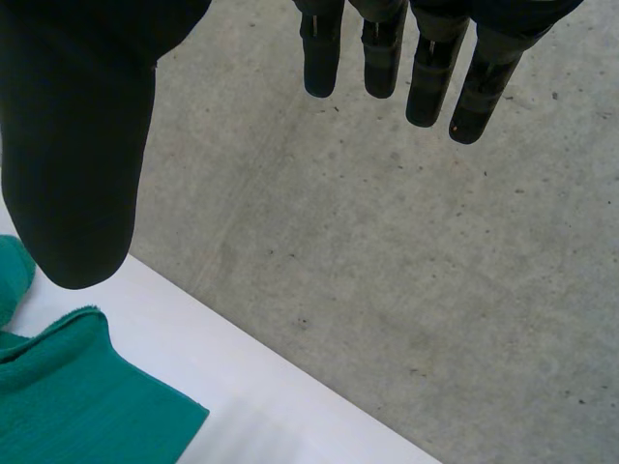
how much deeper in the frame is the spot at pixel (253, 64) than the spot at pixel (614, 182)
Tell me briefly.
0.12 m, approximately.

Report the depth value at the spot at pixel (447, 275). Tell me briefly.
0.61 m, roughly.

how far the spot at pixel (511, 403) from the spot at pixel (461, 386)
Tell me briefly.
Close to 0.08 m.

Tell me how far into the scene the spot at pixel (461, 386) sits, measured from the camera. Tell me briefly.
The camera is 0.62 m from the spot at pixel (461, 386).

Depth of the spot at pixel (347, 133) from the viewer? Tell me briefly.
Around 0.64 m.

Give me the range from the camera to the spot at pixel (291, 393). Tell me briefly.
It's about 0.59 m away.

